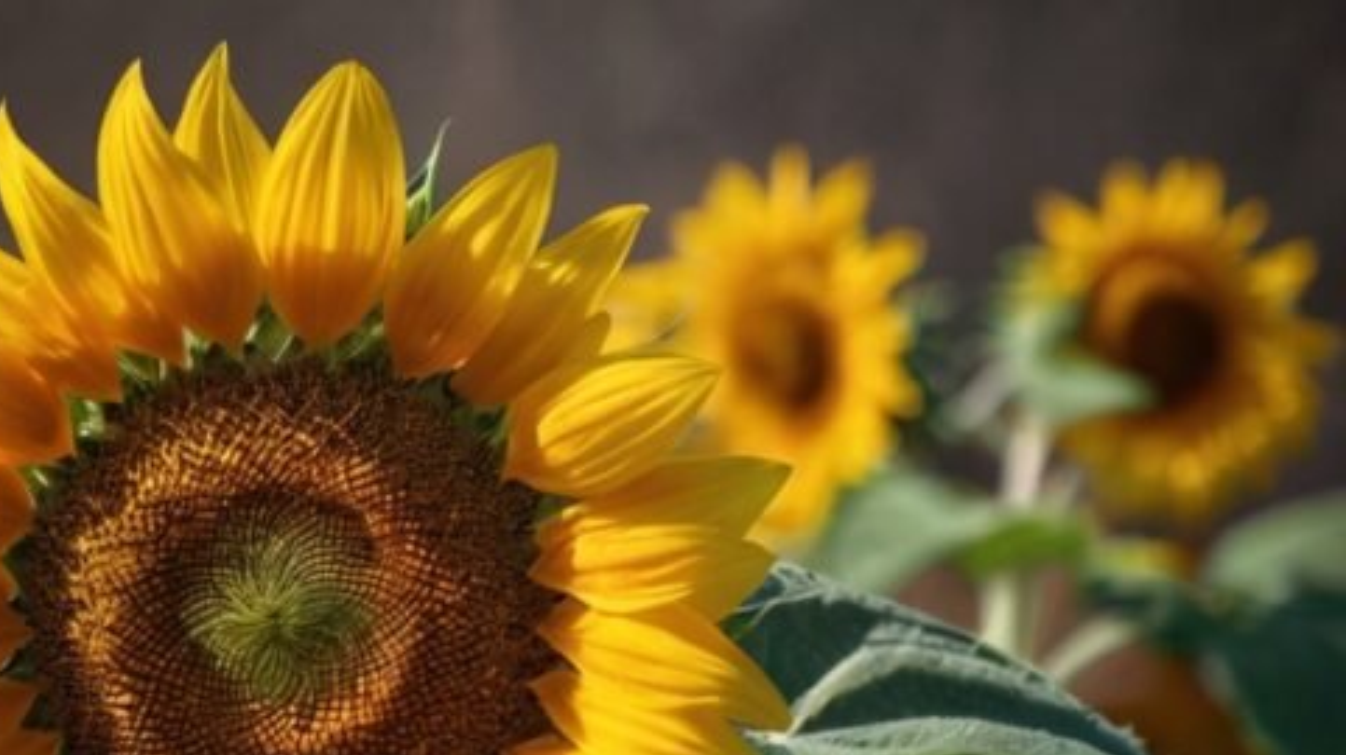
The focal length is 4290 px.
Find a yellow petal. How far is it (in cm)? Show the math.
Pixel: (331, 205)
Edges: (314, 345), (353, 62)
Apparent size = √((353 − 314)² + (345 − 62)²) = 286 px
Real size ≈ 5.6 cm
Distance from the camera = focal length × real size ÷ apparent size = 4290 × 5.6 ÷ 286 = 84.0 cm
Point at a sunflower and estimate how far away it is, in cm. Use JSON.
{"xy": [272, 605], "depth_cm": 87.3}
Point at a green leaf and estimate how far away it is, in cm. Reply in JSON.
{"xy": [947, 722], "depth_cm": 82.9}
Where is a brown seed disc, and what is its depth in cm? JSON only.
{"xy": [356, 675], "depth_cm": 87.0}
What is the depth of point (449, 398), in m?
0.86
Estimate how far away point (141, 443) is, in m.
0.87
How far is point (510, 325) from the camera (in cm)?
84.1
